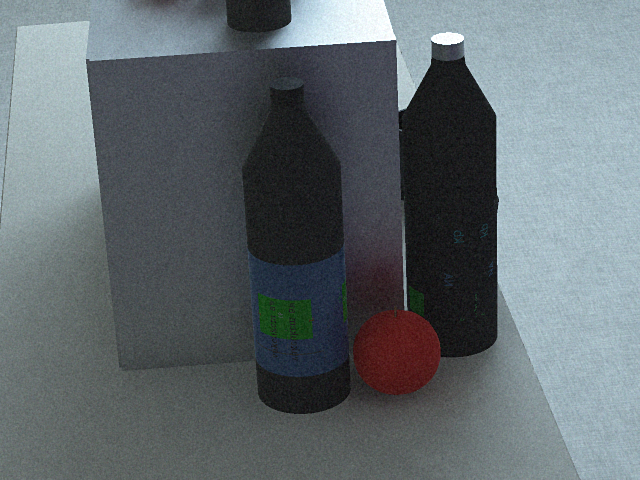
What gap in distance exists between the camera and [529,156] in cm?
437.4

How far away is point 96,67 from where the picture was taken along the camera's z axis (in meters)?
1.707

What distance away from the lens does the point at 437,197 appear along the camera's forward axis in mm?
1768

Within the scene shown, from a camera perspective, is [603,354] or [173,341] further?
[603,354]

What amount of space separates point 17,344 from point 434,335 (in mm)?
431

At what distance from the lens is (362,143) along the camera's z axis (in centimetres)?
175.9

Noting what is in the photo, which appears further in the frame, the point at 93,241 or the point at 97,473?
the point at 93,241

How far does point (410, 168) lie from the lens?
1.776 metres

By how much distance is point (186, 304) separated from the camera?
182.1cm

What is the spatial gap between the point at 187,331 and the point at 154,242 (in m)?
0.101

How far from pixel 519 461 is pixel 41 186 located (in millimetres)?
795

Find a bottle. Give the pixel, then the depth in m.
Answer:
(296, 258), 1.691 m

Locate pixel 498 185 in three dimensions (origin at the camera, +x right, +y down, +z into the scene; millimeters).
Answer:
(397, -121, 4243)

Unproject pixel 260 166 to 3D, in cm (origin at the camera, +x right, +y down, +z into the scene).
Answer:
(-5.2, -6.4, 166.9)

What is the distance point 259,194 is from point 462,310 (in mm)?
262

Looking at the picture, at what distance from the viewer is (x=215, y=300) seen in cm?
182.1

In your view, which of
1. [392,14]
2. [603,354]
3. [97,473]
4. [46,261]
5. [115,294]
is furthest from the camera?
[392,14]

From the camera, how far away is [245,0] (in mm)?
1738
